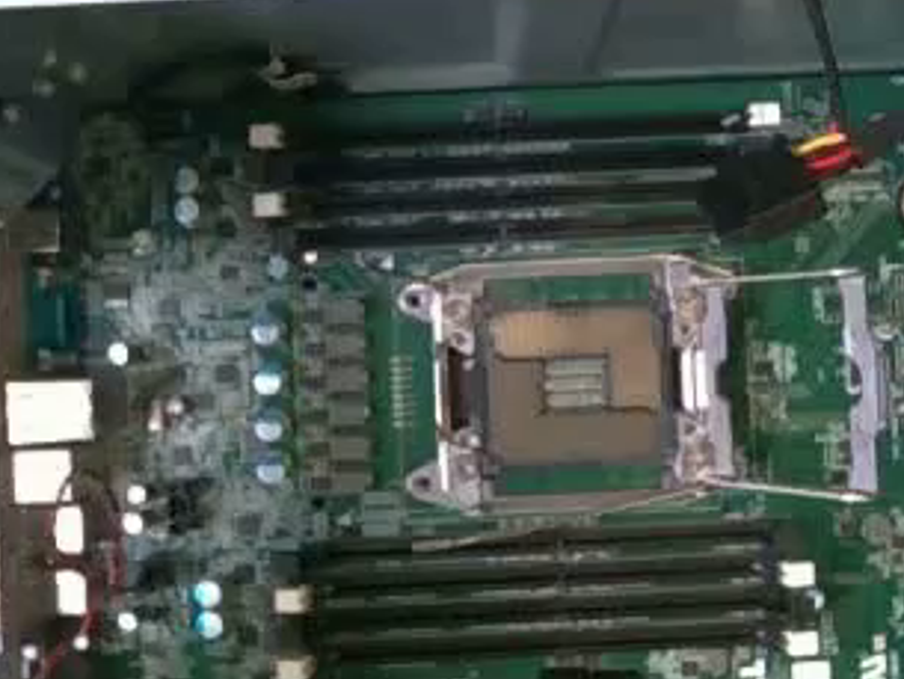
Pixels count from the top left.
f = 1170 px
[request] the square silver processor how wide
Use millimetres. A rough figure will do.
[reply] 86 mm
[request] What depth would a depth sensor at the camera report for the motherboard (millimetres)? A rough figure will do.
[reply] 359 mm
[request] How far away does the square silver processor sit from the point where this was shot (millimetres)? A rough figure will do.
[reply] 360 mm
